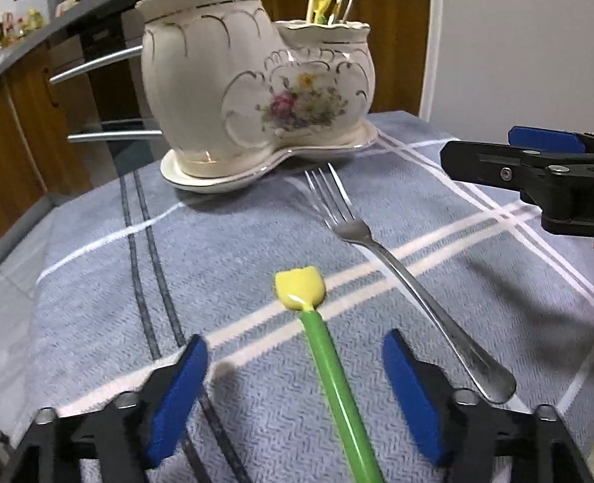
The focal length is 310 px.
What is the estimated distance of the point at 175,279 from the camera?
0.166 metres

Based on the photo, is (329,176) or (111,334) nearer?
(111,334)

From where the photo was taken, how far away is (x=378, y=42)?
40.9cm

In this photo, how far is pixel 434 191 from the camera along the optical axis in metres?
0.227

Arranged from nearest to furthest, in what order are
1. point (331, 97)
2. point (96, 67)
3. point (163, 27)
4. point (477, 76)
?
point (163, 27) < point (331, 97) < point (477, 76) < point (96, 67)

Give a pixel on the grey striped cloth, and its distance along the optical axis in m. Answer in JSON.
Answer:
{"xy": [97, 310], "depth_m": 0.149}

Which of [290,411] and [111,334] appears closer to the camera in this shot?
[290,411]

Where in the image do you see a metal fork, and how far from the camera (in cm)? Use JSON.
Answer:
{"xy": [401, 275], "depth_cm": 16.4}

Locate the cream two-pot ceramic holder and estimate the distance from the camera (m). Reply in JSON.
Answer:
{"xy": [256, 80], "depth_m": 0.167}

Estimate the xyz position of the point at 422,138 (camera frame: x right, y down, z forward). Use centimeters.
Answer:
(13.5, -11.3, 30.1)

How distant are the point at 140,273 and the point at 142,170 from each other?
0.434 ft

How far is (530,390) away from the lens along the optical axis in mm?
105

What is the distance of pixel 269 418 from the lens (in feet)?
0.360

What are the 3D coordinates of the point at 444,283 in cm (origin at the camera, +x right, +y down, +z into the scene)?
(8.3, 2.3, 15.9)

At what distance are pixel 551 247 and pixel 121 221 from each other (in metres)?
0.331

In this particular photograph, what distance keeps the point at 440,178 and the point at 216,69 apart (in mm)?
194

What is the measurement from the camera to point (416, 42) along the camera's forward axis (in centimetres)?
38.6

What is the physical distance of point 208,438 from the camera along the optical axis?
102mm

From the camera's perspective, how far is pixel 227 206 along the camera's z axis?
0.216m

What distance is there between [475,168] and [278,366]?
125 mm
